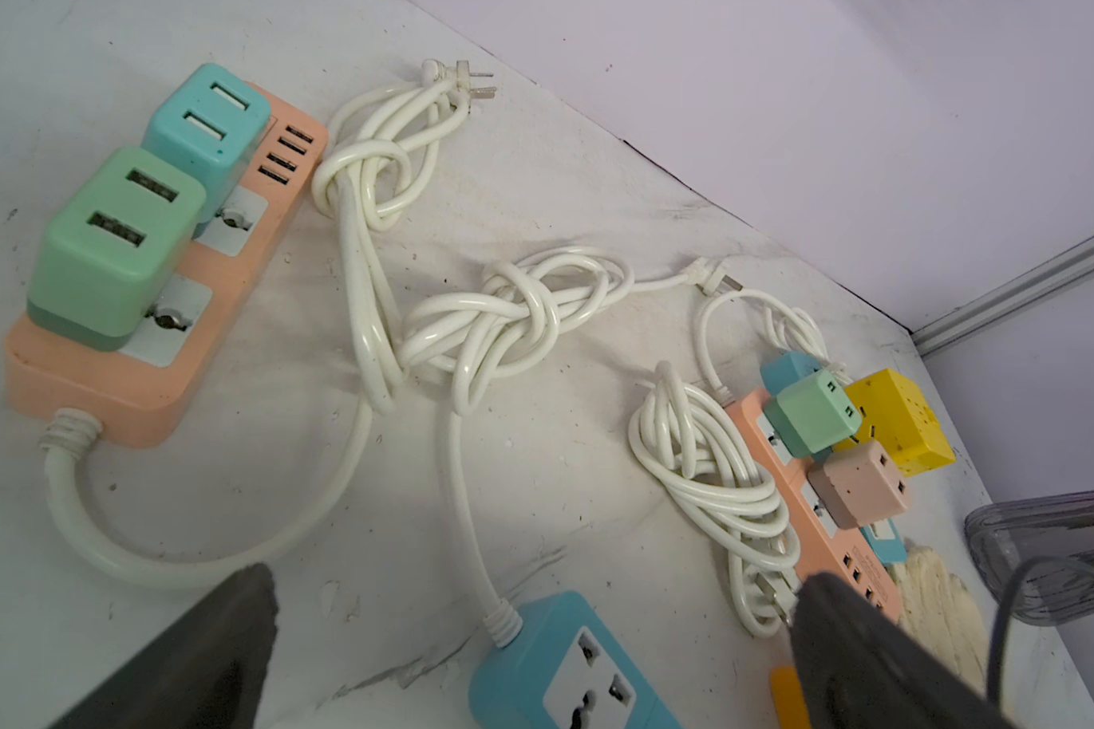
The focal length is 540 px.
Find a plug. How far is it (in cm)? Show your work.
Location: (120, 234)
Edges: (58, 333), (163, 161)
Size in the image = √((163 − 58)² + (333 − 161)²) = 202 px
True size ≈ 5.6 cm
Depth = focal length × true size ÷ size in the image = 540 × 5.6 ÷ 202 = 15.0 cm
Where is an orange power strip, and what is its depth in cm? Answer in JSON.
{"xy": [136, 393], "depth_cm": 17.0}
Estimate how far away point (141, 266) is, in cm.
14.6
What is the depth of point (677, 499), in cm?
31.9
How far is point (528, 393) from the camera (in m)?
0.305
